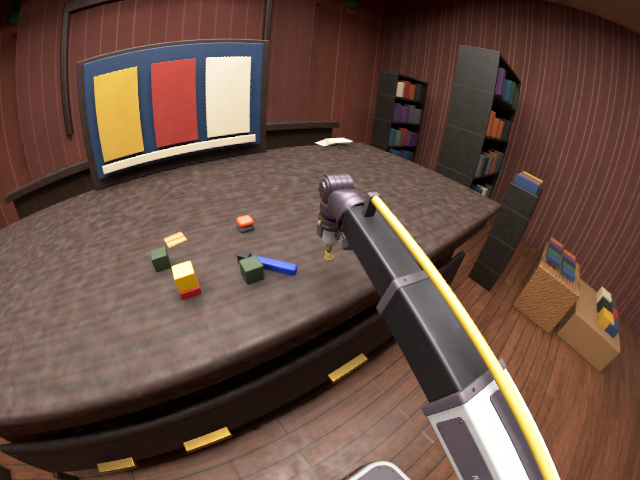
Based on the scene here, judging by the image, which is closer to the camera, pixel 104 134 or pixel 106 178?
pixel 104 134

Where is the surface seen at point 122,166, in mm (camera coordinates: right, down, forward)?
(-1134, -422, 1052)

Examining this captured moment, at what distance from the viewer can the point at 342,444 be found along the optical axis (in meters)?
1.031

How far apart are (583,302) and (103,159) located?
4.201 metres

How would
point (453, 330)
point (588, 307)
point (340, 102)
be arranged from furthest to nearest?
point (340, 102) > point (588, 307) > point (453, 330)

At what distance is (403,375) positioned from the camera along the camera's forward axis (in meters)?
1.414

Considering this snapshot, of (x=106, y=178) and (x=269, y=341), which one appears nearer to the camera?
(x=269, y=341)

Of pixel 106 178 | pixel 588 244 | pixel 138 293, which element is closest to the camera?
pixel 138 293

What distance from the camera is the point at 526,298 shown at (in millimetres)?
1775

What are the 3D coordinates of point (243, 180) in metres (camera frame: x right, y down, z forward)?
(-0.387, -0.301, 1.181)

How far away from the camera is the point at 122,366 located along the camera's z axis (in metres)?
0.354

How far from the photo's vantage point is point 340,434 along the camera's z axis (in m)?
1.083

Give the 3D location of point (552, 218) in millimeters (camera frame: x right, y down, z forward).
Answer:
(3557, -329, 2569)

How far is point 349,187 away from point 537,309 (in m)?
2.498

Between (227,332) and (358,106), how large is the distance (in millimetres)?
5214

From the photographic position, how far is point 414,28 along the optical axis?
328.4 centimetres

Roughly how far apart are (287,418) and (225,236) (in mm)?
1106

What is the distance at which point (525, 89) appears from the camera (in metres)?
2.279

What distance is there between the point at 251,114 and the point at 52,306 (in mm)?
1475

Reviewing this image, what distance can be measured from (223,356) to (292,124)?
2.539 meters

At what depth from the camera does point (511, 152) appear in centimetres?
288.1

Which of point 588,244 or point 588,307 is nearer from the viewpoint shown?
point 588,307

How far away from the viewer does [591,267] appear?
6.795 feet
